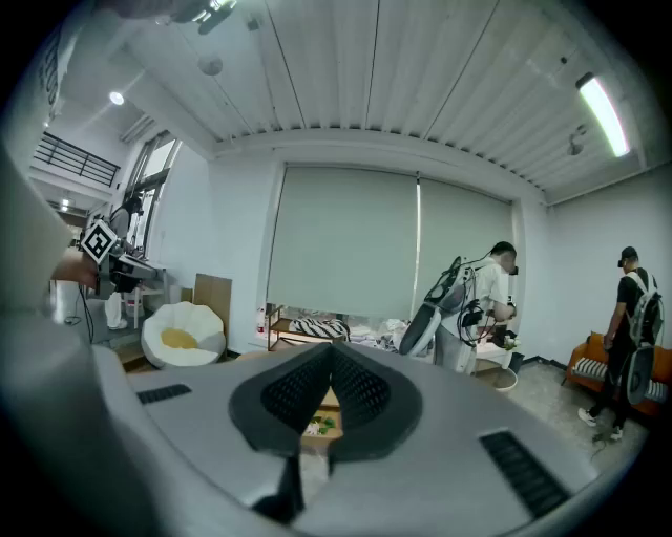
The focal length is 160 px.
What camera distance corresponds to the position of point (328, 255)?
1.783 metres

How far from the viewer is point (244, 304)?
1648 mm

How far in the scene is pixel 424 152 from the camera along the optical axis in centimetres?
145.5

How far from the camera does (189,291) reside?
1701mm

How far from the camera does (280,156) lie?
1.743m

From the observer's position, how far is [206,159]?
1.743 m

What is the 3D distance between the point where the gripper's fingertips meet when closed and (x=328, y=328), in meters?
1.258

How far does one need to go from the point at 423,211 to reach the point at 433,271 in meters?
0.726

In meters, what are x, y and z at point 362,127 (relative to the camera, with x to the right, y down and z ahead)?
(0.340, -1.601, 1.467)

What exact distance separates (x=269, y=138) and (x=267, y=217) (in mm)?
1056

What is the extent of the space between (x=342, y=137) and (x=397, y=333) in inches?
90.85

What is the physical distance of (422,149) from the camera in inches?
57.35

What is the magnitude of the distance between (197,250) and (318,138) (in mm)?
2076

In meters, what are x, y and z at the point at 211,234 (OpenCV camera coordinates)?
(-1.558, -0.405, 1.720)

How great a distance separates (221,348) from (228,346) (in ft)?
1.052

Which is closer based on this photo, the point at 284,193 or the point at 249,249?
the point at 249,249

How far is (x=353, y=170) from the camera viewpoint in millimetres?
1786

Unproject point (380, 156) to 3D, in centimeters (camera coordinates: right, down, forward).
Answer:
(56.3, -130.1, 162.6)

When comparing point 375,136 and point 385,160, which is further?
point 385,160

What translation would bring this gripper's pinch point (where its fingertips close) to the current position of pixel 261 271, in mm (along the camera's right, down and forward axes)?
(-806, 6, 1608)

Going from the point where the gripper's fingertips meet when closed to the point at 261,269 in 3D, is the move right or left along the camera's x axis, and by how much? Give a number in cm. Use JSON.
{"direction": "left", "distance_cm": 80.3}

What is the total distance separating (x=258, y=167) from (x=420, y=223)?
211.0 centimetres

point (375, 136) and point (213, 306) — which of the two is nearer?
point (375, 136)

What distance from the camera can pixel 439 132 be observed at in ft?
4.198

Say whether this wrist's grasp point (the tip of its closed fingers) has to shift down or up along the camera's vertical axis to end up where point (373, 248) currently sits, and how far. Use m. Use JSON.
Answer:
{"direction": "up", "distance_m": 0.255}
